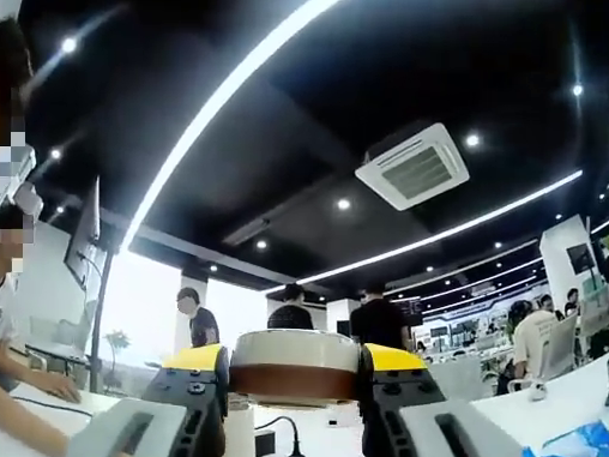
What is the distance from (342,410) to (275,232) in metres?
3.279

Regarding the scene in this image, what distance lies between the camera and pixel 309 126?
7.324 feet

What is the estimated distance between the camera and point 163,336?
369.6 centimetres

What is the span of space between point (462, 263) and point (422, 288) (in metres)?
1.126

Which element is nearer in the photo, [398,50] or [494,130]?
[398,50]

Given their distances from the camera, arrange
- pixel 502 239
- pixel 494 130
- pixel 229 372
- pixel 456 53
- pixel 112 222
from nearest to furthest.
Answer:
1. pixel 229 372
2. pixel 456 53
3. pixel 494 130
4. pixel 112 222
5. pixel 502 239

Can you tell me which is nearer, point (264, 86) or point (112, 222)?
point (264, 86)

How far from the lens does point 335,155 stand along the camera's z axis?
2541 mm

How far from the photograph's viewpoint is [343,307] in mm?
5714

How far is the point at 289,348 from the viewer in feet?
0.284

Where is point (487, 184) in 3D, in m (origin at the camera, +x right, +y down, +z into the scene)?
(2.474, -0.603, 2.729)

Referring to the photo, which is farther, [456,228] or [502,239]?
[502,239]

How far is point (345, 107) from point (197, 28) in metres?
1.425

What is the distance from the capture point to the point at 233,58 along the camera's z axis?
160.7 centimetres

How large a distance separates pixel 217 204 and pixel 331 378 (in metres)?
3.381

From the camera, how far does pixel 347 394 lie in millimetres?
81

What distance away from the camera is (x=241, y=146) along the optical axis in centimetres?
242.4

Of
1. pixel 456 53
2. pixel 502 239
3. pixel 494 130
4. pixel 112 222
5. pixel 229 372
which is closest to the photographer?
pixel 229 372

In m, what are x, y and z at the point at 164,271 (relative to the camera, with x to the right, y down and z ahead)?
(-2.662, 0.824, 4.271)

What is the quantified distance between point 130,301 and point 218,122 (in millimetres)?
3459

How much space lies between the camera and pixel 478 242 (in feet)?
13.545

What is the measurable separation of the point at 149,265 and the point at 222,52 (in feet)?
13.100

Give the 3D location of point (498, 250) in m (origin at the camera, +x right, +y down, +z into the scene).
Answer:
(4.213, 0.443, 4.299)
